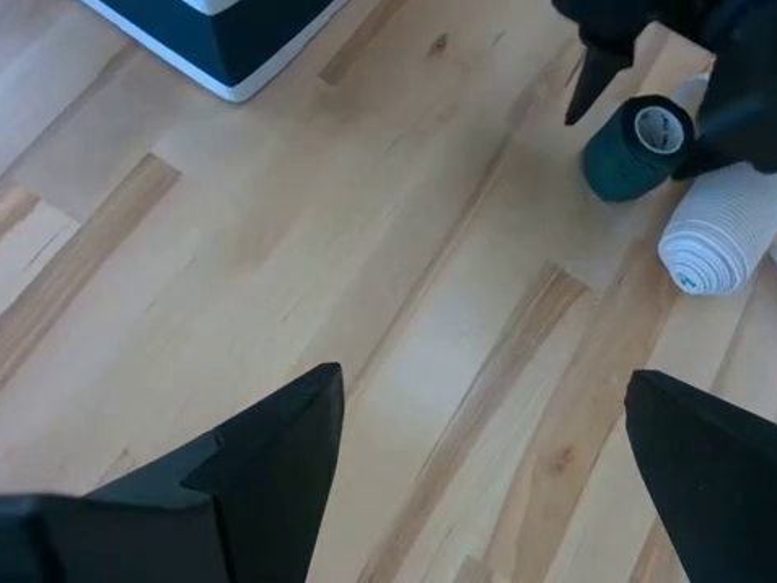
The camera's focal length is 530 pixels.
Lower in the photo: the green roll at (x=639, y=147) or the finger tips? In the photo, the finger tips appear lower than the green roll at (x=639, y=147).
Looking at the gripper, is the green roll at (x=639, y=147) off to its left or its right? right
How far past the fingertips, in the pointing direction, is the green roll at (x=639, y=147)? The green roll at (x=639, y=147): 21.2 centimetres.
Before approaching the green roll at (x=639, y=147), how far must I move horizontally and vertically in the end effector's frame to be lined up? It's 10.3 centimetres right and 3.3 centimetres up in the gripper's frame.
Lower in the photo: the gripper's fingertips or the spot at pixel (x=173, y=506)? The spot at pixel (x=173, y=506) is lower in the photo.
